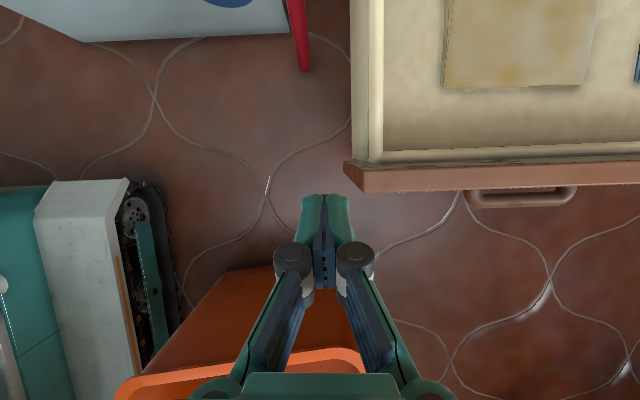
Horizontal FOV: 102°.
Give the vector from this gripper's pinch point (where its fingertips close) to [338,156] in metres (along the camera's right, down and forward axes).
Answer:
(0.031, -0.094, 0.345)

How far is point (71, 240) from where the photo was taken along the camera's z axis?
0.354 metres

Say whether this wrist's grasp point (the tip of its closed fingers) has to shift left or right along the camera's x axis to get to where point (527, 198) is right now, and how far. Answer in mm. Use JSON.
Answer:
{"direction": "right", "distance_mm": 214}

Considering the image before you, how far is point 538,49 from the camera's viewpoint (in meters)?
0.336

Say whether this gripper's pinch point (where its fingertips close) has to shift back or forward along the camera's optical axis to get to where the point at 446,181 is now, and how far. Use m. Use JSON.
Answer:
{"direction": "forward", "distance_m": 0.060}

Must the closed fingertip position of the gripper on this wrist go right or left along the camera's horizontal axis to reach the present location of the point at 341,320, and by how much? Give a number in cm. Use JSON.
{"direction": "right", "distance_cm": 2.3}

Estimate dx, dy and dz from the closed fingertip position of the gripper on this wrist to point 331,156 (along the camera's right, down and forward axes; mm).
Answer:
(18, -94, 345)

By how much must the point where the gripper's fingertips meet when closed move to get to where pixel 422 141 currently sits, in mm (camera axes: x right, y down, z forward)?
(142, -96, 232)

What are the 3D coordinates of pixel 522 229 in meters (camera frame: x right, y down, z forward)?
(0.389, 0.057, 0.501)

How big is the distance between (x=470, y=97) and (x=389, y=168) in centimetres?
24.4

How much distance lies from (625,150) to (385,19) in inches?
11.24

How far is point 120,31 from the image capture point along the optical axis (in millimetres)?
415

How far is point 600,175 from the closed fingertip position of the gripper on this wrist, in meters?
0.216

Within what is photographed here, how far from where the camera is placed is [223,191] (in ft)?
1.624

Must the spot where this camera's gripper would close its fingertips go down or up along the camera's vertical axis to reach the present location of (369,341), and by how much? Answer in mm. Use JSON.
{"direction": "down", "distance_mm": 27}

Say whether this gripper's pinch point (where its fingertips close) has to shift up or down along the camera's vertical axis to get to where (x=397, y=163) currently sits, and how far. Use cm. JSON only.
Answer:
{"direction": "up", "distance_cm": 4.6}

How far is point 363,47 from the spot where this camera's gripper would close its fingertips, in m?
0.199

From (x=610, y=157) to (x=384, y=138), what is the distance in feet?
0.724

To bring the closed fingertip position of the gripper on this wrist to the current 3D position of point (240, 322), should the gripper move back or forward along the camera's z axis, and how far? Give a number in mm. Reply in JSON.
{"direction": "forward", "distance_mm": 207}

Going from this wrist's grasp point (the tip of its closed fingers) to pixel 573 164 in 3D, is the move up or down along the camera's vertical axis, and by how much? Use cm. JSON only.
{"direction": "up", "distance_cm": 4.0}
